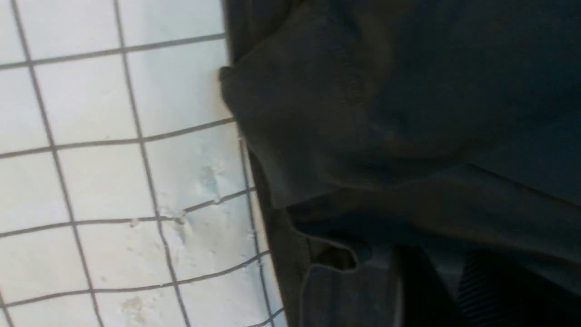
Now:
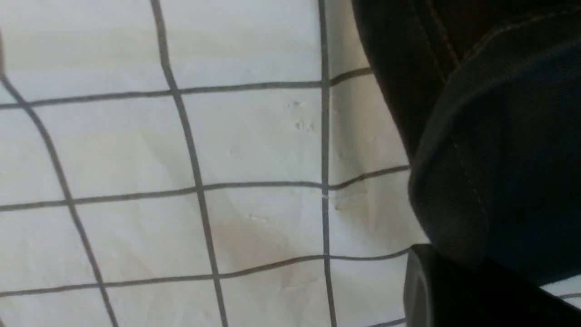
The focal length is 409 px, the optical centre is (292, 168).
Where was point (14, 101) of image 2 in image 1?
out of view
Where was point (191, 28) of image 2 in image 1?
out of view
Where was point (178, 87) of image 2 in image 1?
out of view
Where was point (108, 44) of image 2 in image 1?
out of view
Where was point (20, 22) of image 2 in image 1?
out of view
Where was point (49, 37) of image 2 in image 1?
out of view
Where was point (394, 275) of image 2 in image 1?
out of view
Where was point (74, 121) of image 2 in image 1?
out of view
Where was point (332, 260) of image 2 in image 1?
out of view
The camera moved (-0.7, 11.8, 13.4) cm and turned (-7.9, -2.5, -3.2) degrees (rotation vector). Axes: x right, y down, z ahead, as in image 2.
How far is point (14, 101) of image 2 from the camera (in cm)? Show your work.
Match in image 1: out of view, so can't triangulate
Depth: about 13.4 cm
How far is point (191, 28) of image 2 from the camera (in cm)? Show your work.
Match in image 1: out of view, so can't triangulate
Depth: about 12.6 cm
